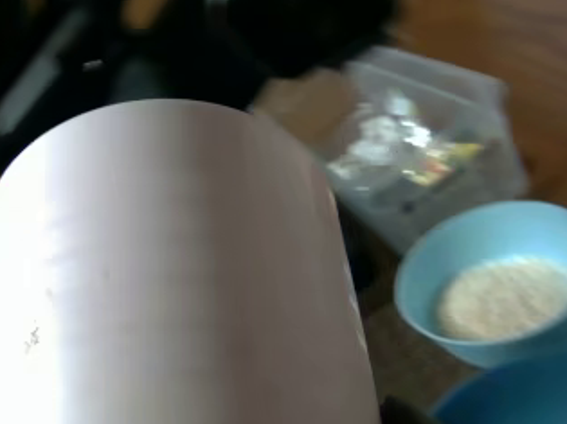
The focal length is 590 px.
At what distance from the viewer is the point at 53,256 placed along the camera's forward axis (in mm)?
85

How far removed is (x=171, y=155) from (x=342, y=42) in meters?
0.10

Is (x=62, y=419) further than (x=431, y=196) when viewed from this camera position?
No

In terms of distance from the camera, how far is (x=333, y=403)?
0.278 feet

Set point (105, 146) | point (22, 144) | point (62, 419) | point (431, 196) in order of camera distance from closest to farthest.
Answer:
point (62, 419), point (105, 146), point (22, 144), point (431, 196)

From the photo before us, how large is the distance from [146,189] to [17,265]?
25 mm

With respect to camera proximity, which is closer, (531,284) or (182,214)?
(182,214)

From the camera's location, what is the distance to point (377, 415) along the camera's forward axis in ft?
0.30

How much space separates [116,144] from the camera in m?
0.10

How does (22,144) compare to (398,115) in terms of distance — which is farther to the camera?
(398,115)

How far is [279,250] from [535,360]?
0.29 meters

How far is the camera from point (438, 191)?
18.85 inches

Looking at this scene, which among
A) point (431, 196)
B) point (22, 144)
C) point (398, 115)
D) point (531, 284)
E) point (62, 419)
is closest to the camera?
point (62, 419)

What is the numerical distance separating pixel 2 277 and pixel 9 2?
0.609ft

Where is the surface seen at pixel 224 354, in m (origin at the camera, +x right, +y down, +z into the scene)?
(-0.008, 0.019, 0.079)

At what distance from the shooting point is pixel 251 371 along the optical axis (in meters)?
0.08

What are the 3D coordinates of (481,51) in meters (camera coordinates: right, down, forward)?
(0.211, -0.176, 0.704)

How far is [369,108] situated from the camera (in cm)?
74.0

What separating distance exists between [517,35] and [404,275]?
379 millimetres

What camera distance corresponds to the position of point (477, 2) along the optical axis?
79.9 centimetres

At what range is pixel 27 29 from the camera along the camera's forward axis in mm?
245

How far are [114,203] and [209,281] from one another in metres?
0.02

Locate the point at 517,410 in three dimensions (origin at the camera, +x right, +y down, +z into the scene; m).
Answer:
(0.124, 0.108, 0.342)
